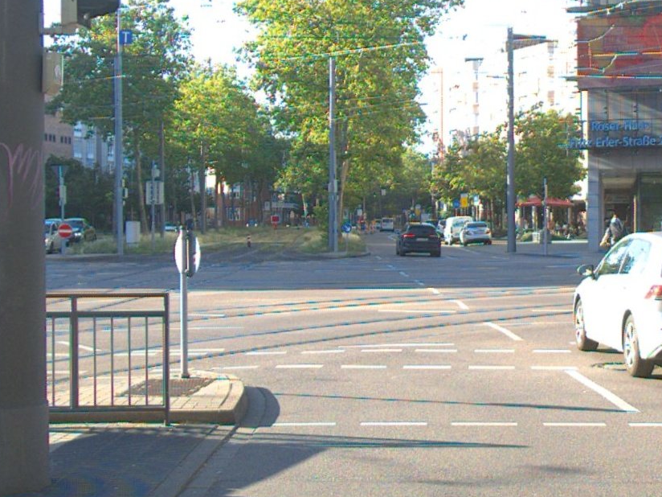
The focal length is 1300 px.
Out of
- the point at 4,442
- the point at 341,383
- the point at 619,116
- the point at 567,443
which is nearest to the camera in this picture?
the point at 4,442

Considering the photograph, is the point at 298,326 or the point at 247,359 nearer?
the point at 247,359

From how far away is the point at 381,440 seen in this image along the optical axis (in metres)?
9.45

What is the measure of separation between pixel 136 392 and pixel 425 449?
3.34 metres

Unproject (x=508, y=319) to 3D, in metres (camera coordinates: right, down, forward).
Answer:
(2.87, 1.10, 20.89)

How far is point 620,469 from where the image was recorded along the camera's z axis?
26.6ft

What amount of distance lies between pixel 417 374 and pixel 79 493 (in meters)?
6.31

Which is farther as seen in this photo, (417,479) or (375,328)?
(375,328)

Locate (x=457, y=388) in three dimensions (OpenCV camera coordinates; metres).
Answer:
(1.20, 1.26, 12.25)

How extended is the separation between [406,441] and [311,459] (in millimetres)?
995

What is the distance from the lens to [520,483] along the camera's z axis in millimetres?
7746

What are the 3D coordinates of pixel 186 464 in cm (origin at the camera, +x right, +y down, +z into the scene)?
(-92, 132, 854)

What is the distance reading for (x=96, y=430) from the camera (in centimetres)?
993

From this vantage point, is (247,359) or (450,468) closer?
(450,468)

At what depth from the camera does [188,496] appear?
7565mm

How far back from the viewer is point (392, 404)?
36.9 ft

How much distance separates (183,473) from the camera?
323 inches

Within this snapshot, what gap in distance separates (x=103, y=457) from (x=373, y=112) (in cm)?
6752

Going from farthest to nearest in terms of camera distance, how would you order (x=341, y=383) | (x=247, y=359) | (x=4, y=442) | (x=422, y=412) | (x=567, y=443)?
1. (x=247, y=359)
2. (x=341, y=383)
3. (x=422, y=412)
4. (x=567, y=443)
5. (x=4, y=442)

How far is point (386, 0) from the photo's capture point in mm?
69097

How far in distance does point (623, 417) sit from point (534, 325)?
9.27 meters

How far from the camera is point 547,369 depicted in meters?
13.8

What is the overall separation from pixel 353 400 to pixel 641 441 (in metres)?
2.98
